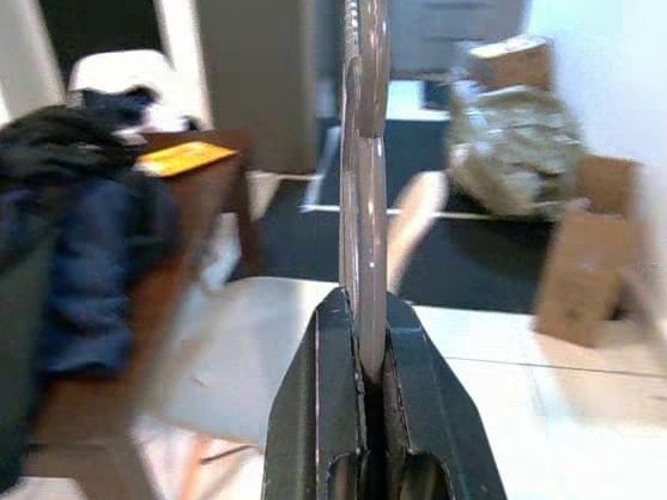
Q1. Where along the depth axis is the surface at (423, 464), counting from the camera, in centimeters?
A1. 6.5

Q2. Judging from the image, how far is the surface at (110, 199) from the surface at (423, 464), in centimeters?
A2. 48.8

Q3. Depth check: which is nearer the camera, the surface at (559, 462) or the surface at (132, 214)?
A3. surface at (132, 214)

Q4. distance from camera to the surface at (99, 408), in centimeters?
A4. 38.8

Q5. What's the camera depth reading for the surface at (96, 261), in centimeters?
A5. 45.6

